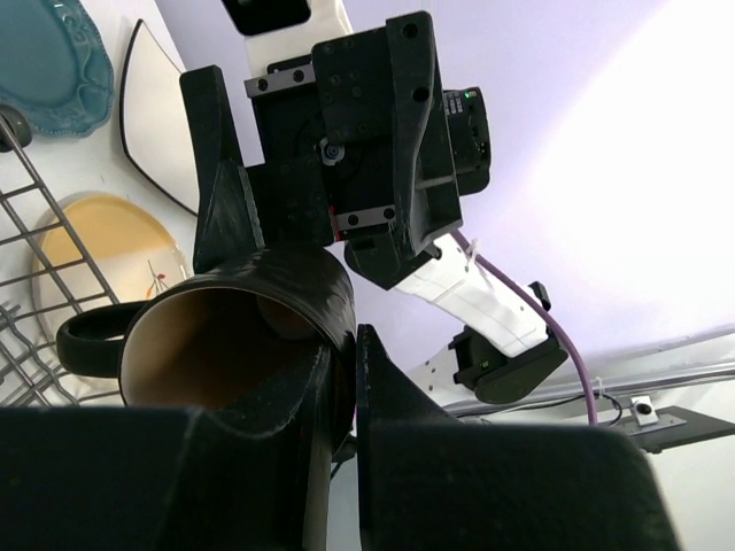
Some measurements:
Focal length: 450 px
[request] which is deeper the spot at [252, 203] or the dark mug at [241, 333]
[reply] I think the spot at [252, 203].
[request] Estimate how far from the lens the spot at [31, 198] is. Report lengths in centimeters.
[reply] Roughly 38.9cm from the viewpoint.
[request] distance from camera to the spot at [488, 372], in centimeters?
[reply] 50.1cm from the camera.
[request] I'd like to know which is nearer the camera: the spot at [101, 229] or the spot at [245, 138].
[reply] The spot at [101, 229], it seems.
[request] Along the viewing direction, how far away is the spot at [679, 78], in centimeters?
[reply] It's about 68.2cm away.
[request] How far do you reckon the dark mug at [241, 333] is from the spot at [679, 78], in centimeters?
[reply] It's about 80.0cm.
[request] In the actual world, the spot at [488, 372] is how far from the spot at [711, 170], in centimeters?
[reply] That's roughly 58.1cm.
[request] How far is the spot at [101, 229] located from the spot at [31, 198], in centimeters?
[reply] About 7.0cm.
